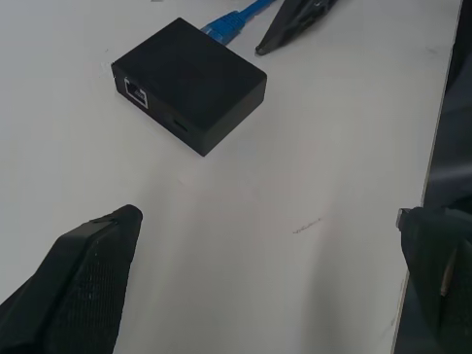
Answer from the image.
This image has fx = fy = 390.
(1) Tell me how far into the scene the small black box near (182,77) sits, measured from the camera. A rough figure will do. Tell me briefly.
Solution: That's 17 centimeters.
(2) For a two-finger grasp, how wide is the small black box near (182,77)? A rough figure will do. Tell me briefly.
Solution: 6 centimeters
